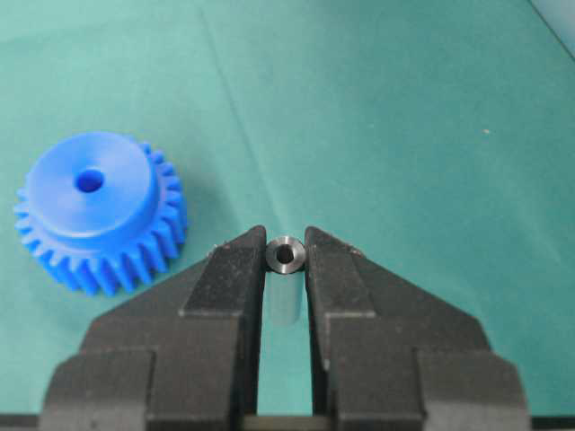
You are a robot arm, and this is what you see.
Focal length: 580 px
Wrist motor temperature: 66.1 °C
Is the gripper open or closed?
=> Nearly closed
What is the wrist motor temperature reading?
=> The wrist motor temperature is 66.1 °C.
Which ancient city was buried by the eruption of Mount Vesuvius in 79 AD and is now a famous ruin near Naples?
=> The city was Pompeii.
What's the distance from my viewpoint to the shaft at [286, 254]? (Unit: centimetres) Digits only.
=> 14.7
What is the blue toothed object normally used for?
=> Passing on rotation in a machine
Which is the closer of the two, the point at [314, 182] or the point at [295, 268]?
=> point at [295, 268]
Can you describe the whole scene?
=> A blue toothed gear with a raised round hub and a center hole sits on the left of a green surface. Two dark gripper fingers reach in from the bottom, with a short pale shaft with a dark top between their tips.
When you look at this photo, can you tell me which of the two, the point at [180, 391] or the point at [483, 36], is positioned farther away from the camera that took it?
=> point at [483, 36]
